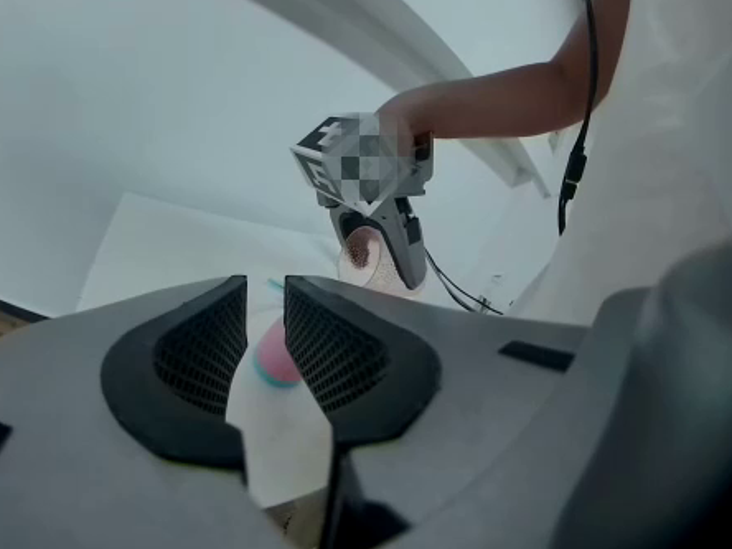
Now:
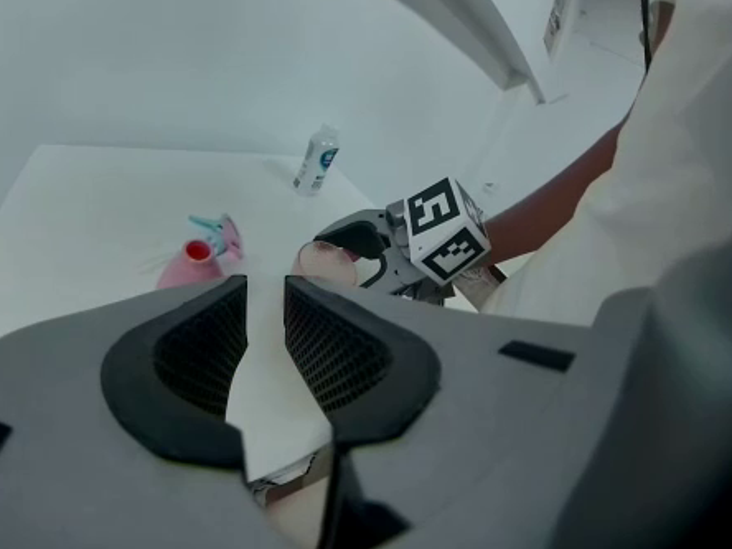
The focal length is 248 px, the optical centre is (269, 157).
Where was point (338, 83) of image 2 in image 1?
hidden
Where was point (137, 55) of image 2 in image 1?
[230, 140]
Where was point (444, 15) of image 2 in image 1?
hidden
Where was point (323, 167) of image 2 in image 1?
hidden
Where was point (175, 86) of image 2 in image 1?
[253, 169]
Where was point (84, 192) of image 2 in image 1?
[181, 245]
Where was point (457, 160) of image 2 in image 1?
[467, 253]
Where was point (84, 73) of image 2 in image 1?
[184, 145]
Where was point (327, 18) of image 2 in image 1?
hidden
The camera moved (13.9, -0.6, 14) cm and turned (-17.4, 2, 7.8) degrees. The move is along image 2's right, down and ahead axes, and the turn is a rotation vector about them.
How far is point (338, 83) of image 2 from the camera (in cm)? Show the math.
Same point in image 1: hidden, so can't triangulate
Estimated depth ≈ 71.7 cm
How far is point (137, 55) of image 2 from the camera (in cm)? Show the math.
Same point in image 1: (230, 140)
Lens distortion: too large to triangulate
Estimated depth ≈ 48.2 cm
